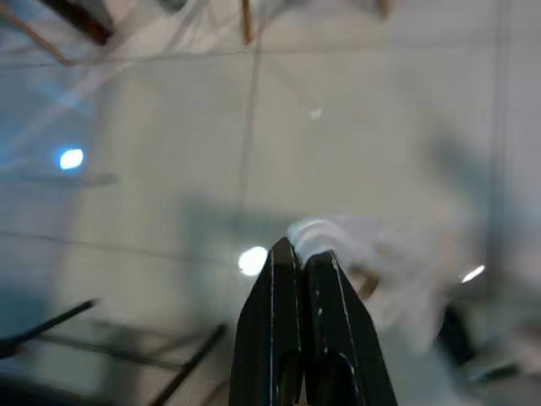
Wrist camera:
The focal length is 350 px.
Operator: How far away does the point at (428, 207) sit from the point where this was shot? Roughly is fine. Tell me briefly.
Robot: 77 cm.
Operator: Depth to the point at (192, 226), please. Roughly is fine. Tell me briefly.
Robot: Looks like 91 cm.
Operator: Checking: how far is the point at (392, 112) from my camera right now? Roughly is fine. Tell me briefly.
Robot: Depth: 80 cm.
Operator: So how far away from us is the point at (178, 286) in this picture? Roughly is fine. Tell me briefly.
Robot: I'd say 89 cm.
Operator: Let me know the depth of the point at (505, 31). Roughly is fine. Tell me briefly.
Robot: Approximately 78 cm.
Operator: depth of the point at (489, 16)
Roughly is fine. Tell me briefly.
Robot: Maybe 79 cm.
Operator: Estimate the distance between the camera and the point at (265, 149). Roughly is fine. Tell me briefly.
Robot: 88 cm, roughly.
